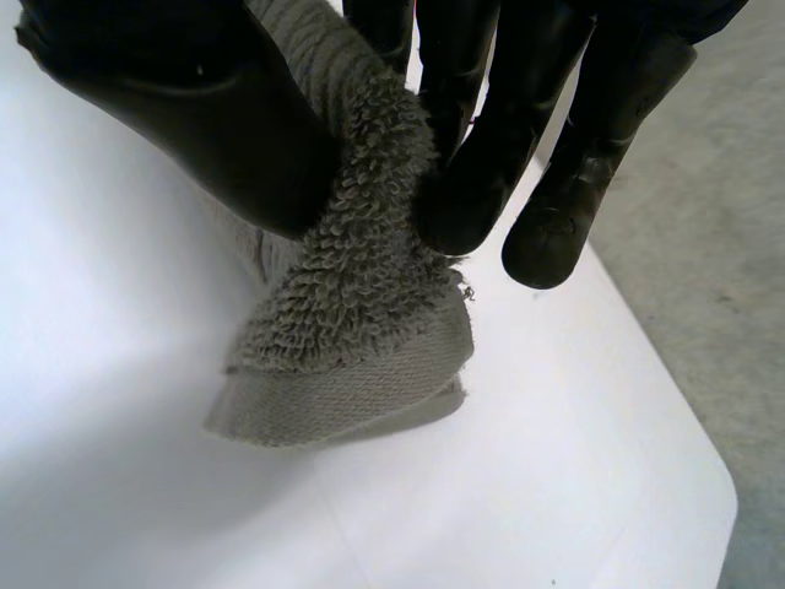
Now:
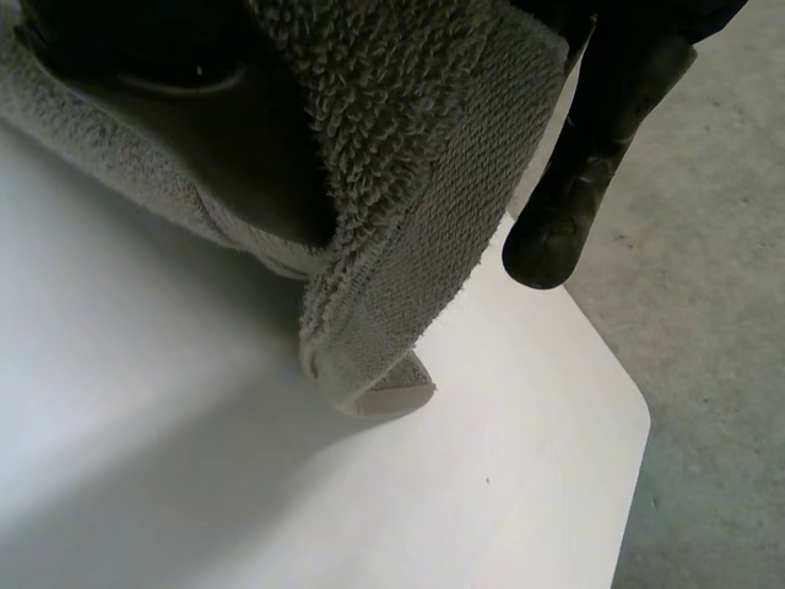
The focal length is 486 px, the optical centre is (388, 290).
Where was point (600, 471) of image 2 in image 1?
[677, 569]
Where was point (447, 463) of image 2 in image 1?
[511, 560]
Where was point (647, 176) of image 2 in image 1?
[767, 236]
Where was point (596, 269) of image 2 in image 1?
[691, 329]
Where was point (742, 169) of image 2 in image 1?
out of view
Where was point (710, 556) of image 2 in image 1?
out of view
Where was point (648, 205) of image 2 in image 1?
[764, 269]
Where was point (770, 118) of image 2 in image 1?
out of view
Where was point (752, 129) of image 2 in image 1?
out of view
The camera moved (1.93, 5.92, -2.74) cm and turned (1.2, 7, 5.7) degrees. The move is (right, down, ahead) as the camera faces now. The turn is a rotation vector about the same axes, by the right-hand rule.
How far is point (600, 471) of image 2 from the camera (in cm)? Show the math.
Same point in image 1: (677, 569)
Lens distortion: small
With the camera's turn undone = (677, 569) rotated by (-1.2, -7, -5.7) degrees = (629, 538)
Disparity in y = 538 − 471 = 67 px
Pixels from centre = 538 − 290 = 248 px
Depth = (focal length × move down − pixels from centre × move ahead) / disparity = (486 × 5.92 − 248 × (-2.74)) / 67 = (2877.12 − (-679.52)) / 67 = 3556.64 / 67 = 53.1 cm
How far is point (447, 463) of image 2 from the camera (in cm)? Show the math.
Same point in image 1: (511, 560)
Lens distortion: small
With the camera's turn undone = (511, 560) rotated by (-1.2, -7, -5.7) degrees = (477, 556)
Disparity in y = 556 − 463 = 93 px
Pixels from centre = 556 − 290 = 266 px
Depth = (focal length × move down − pixels from centre × move ahead) / disparity = (486 × 5.92 − 266 × (-2.74)) / 93 = (2877.12 − (-728.84)) / 93 = 3605.96 / 93 = 38.8 cm
